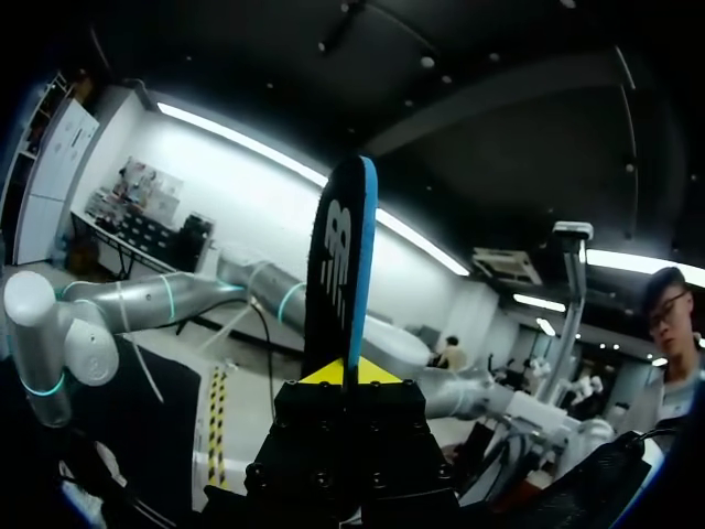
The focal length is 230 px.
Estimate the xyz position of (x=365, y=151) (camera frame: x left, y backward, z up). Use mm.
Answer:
(-141, -2646, 1502)

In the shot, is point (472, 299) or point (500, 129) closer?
point (500, 129)

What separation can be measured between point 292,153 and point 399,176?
1.682 m

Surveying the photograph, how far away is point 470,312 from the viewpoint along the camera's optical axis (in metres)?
4.312

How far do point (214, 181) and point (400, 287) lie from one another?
3338 mm

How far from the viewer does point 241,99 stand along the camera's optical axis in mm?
2221

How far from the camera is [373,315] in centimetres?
377.6

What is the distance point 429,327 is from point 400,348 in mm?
4290

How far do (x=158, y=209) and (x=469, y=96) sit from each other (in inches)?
130.40

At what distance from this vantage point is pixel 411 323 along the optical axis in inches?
162.87

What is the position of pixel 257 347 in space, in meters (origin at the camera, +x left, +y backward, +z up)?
(1.374, -2.983, -1.088)

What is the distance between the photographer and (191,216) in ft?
7.324

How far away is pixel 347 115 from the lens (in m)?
2.431

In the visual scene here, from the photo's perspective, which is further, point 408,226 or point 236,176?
point 408,226

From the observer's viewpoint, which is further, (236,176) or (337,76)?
(236,176)

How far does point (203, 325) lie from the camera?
268.9 centimetres

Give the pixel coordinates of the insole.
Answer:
[343,266]

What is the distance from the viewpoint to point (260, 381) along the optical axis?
216.6 centimetres
